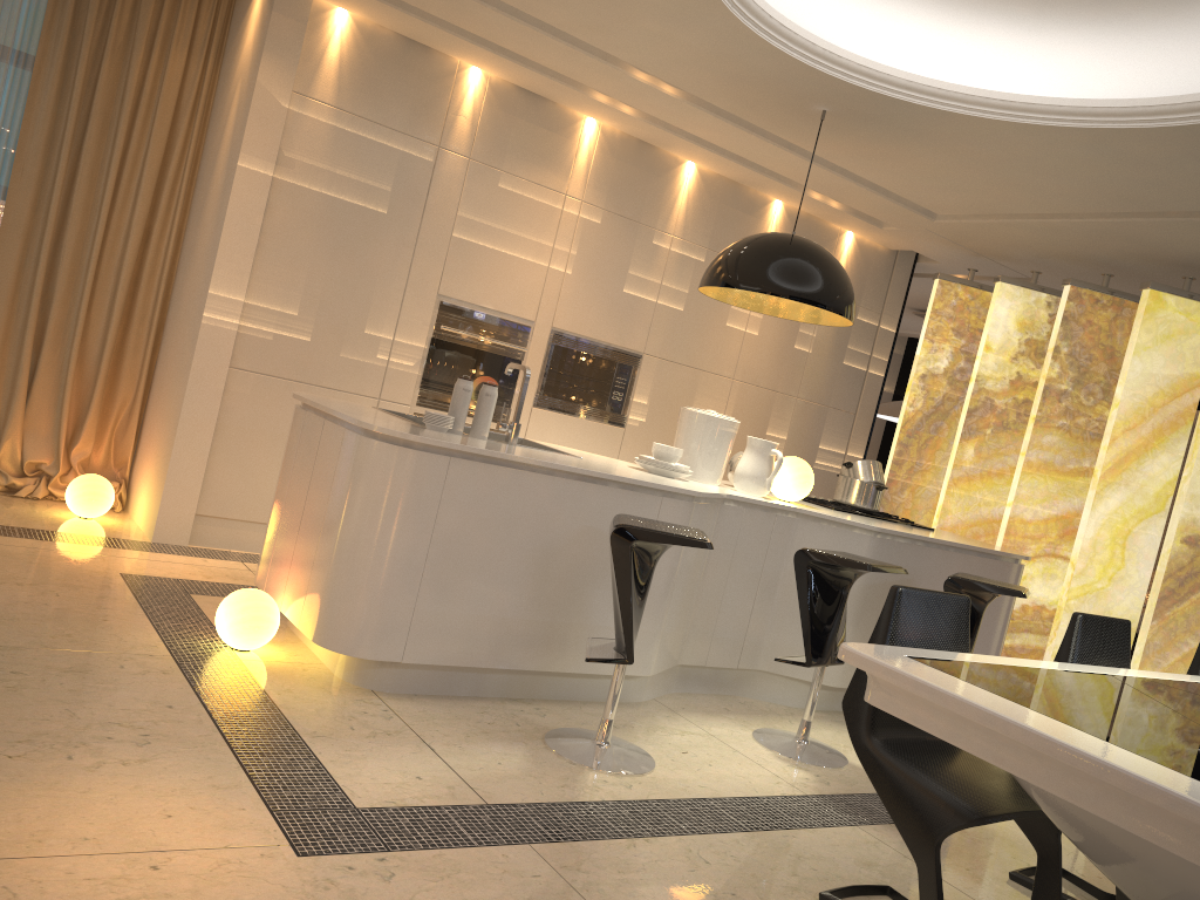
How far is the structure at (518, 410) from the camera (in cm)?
404.5
